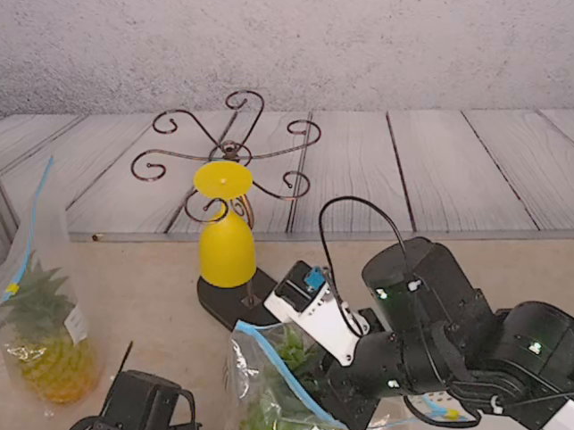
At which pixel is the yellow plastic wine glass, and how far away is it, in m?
(227, 243), 0.897 m
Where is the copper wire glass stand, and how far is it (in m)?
(233, 296), 1.118 m
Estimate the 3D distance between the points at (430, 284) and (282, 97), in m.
0.662
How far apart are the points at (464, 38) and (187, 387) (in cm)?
66.3
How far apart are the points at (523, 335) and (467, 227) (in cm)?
82.4
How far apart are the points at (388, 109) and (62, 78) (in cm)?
50.9
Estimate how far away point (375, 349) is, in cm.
56.8
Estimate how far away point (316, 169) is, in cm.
116.5
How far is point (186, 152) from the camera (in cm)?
89.5
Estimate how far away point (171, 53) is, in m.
1.006
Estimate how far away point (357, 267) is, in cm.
120.1
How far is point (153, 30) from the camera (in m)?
0.979
